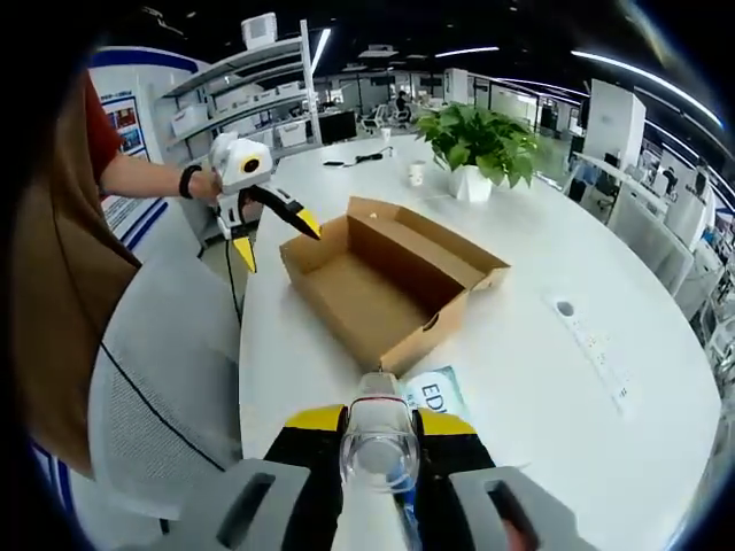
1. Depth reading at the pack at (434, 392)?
242 millimetres
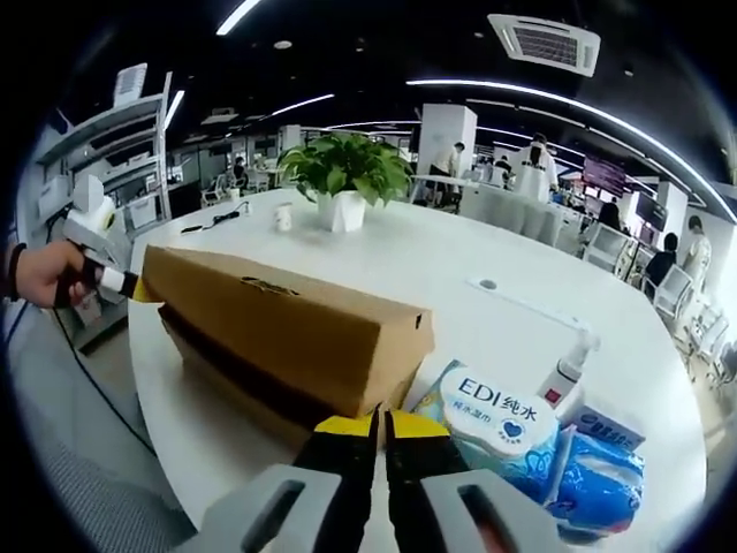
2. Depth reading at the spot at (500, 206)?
986 millimetres
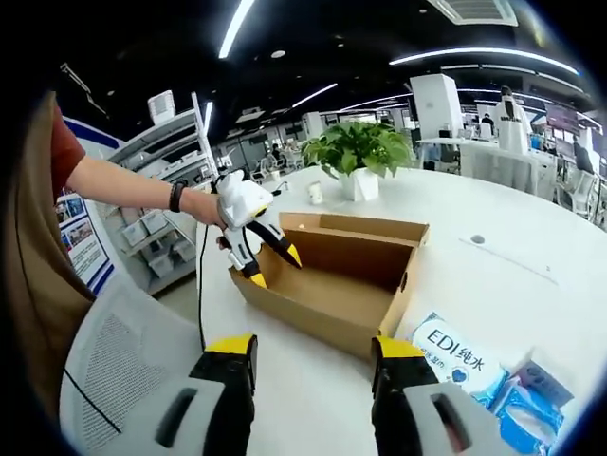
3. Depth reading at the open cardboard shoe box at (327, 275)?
400 millimetres
